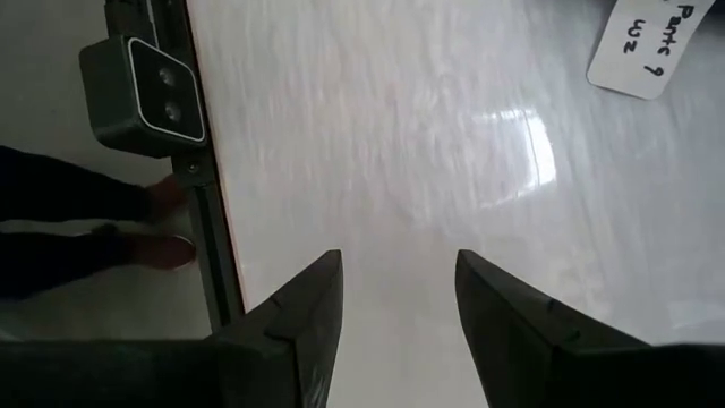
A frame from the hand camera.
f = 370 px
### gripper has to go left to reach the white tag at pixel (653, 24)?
No

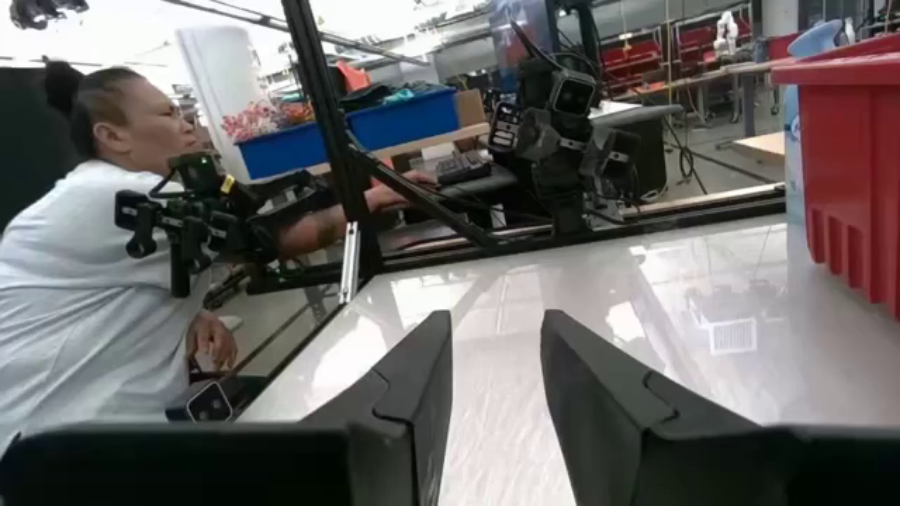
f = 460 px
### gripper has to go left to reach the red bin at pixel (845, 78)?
No

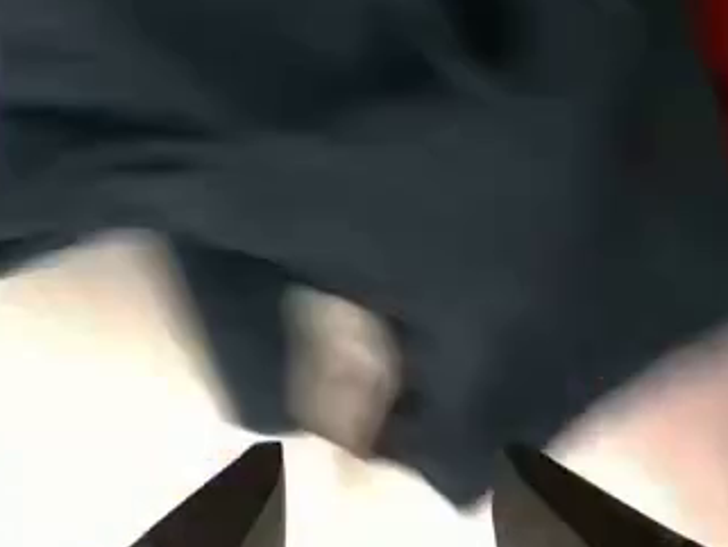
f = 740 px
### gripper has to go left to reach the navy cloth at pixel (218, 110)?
Yes

